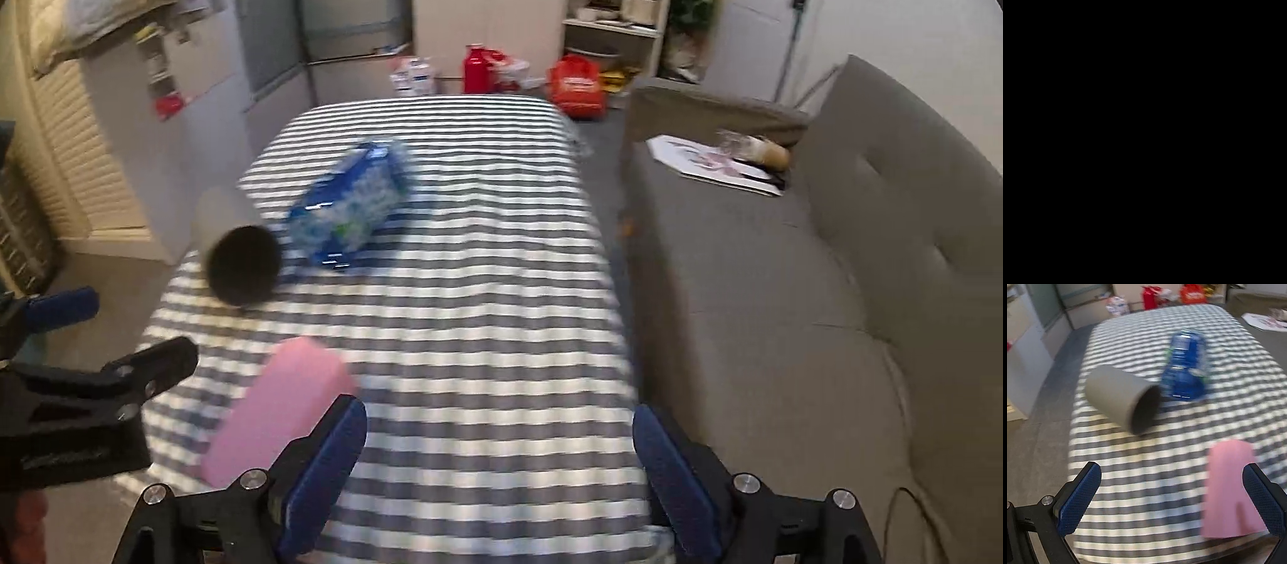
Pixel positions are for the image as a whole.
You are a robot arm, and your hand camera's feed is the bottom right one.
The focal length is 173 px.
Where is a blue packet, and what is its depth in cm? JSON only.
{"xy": [1186, 368], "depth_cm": 20.8}
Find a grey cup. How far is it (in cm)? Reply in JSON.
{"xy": [1124, 402], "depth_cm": 18.5}
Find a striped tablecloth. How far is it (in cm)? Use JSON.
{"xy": [1149, 489], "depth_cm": 19.3}
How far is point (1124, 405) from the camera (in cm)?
18.4
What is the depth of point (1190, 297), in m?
1.38
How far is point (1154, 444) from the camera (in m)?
0.23
